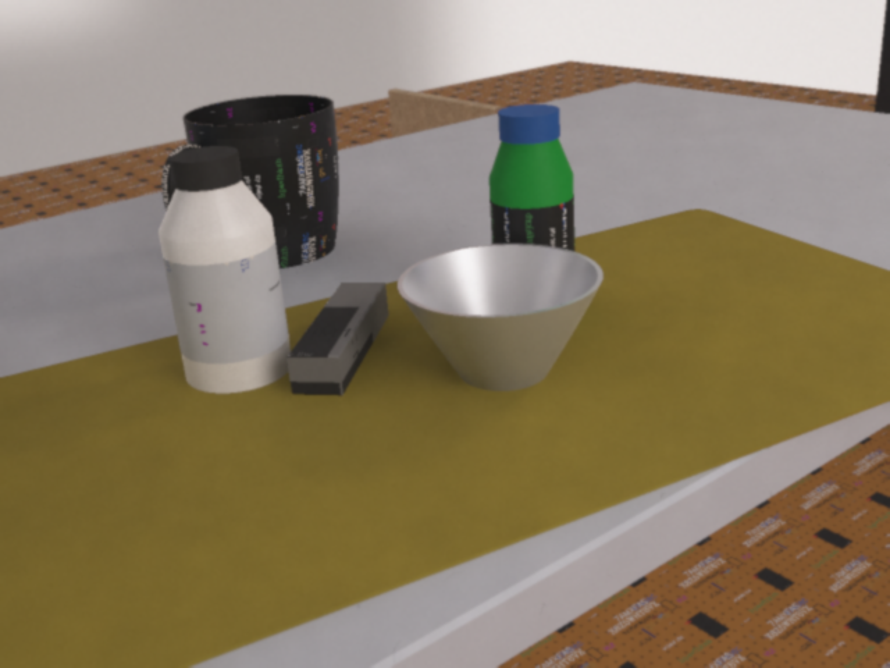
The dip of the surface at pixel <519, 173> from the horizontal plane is 69 deg.
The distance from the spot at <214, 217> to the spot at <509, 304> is 145 mm.
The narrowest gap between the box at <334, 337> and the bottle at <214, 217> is 10 mm.
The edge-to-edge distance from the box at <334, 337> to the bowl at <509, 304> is 34 mm.
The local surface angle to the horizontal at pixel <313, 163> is 87 deg.
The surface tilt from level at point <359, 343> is 90 deg.
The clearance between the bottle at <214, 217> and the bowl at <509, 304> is 58 mm.
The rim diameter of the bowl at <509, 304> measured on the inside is 87 mm.
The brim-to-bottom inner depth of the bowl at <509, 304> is 40 mm.
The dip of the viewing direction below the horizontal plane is 24 deg.
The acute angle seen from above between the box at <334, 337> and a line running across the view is 80 deg.
